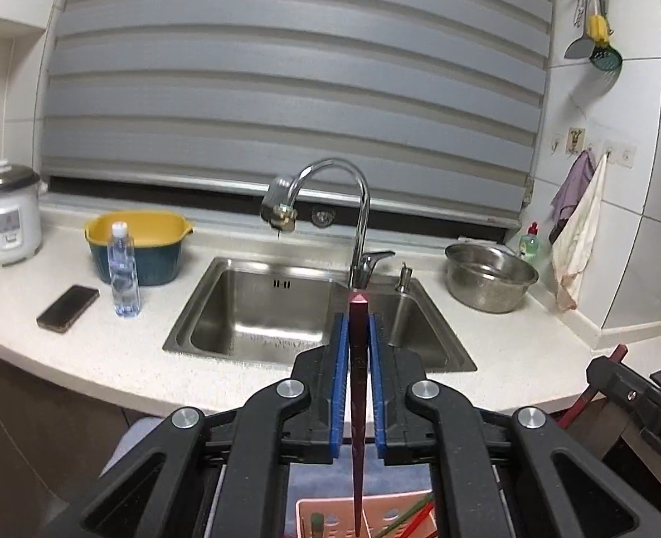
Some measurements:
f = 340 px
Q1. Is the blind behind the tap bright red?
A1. No, the blind behind the tap is grey.

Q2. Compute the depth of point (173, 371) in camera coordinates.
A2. about 49.2 cm

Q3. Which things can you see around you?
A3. I can see a sink with a tap, a metal bowl, a clear bottle, a phone, a yellow and blue basin, hanging cloths, utensils and a pink container.

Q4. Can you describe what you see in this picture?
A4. My gripper is holding a dark red stick-like object upright above a pink container, in front of a kitchen counter with a sink and a closed grey blind behind it.

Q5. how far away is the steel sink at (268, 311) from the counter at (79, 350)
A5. about 54.6 cm

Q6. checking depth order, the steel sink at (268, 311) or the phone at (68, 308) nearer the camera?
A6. the phone

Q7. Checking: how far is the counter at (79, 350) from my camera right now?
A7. about 46.2 cm

